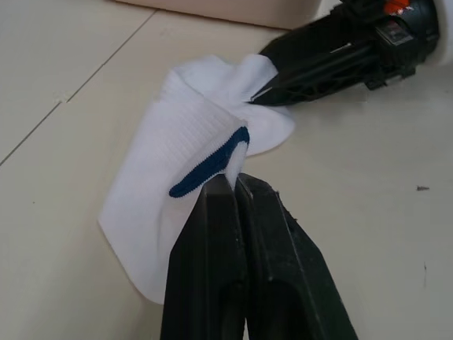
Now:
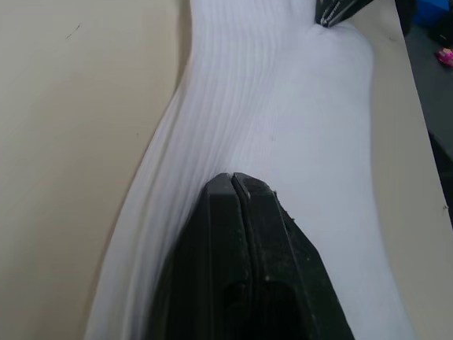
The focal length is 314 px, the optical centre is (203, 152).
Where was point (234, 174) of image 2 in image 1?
moved
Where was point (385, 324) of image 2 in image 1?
out of view
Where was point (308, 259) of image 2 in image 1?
on the gripper
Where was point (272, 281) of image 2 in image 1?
on the gripper
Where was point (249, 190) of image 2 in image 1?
on the gripper
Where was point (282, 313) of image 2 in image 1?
on the gripper
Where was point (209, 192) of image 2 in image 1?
on the gripper
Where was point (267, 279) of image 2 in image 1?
on the gripper
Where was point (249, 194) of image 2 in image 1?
on the gripper
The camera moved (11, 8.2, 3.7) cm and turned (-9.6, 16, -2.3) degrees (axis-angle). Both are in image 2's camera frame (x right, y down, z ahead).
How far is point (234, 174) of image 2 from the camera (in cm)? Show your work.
In image 1: it moved, so can't triangulate
Estimated depth ≈ 8.8 cm
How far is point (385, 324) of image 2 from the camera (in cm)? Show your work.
In image 1: out of view, so can't triangulate
Estimated depth ≈ 8.2 cm
